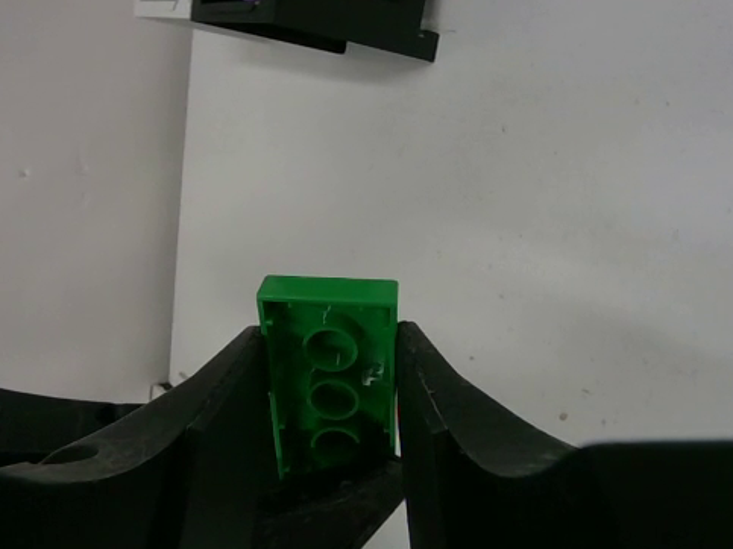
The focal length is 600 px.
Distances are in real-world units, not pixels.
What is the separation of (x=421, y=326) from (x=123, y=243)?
451 millimetres

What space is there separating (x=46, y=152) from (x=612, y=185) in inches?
22.91

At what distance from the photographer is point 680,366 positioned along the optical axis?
0.296m

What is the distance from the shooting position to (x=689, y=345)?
0.959 feet

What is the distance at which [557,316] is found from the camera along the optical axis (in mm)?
345

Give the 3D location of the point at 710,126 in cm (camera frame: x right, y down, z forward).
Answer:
(16.0, -6.9, 27.8)

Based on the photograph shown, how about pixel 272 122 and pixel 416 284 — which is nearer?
pixel 416 284

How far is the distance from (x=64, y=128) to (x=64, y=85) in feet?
0.148

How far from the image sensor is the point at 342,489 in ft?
0.494

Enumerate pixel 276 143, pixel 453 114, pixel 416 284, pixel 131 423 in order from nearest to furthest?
pixel 131 423, pixel 453 114, pixel 416 284, pixel 276 143

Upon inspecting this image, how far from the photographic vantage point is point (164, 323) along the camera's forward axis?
30.95 inches

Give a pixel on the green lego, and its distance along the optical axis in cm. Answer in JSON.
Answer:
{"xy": [330, 372], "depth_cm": 14.3}

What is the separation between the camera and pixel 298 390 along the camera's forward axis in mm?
147

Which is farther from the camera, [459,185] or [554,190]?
[459,185]

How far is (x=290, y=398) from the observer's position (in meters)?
0.148

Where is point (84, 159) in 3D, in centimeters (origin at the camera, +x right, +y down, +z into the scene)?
(-31.9, -12.9, 66.5)

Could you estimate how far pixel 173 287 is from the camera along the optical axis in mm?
780

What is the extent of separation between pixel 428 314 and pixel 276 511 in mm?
287
